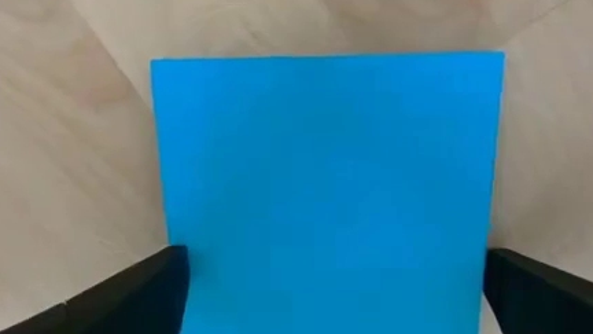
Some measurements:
<question>depth of point column 228, row 149
[A] 9.7 centimetres
[B] 3.3 centimetres
[C] 5.6 centimetres</question>
<answer>A</answer>
<question>Along the viewing direction, how far away is the worktop at column 19, row 102?
[A] 5.6 centimetres
[B] 11.0 centimetres</question>
<answer>B</answer>
<question>Straight-line distance, the worktop at column 19, row 102 to point column 228, row 149?
[A] 5.8 centimetres
[B] 25.2 centimetres
[C] 9.4 centimetres
[D] 15.4 centimetres</question>
<answer>A</answer>
<question>Find the distance between point column 202, row 87 and the camera.
[A] 18.6 centimetres
[B] 13.2 centimetres
[C] 9.4 centimetres
[D] 26.1 centimetres</question>
<answer>C</answer>
<question>Estimate depth: point column 582, row 290.
[A] 11.3 centimetres
[B] 7.8 centimetres</question>
<answer>B</answer>
<question>Farther one, point column 537, row 102 or point column 118, row 331?
[A] point column 118, row 331
[B] point column 537, row 102</question>
<answer>B</answer>
<question>Can you tell how far point column 84, row 0 is from the camera?
[A] 4.6 centimetres
[B] 3.1 centimetres
[C] 6.9 centimetres
[D] 10.3 centimetres</question>
<answer>D</answer>
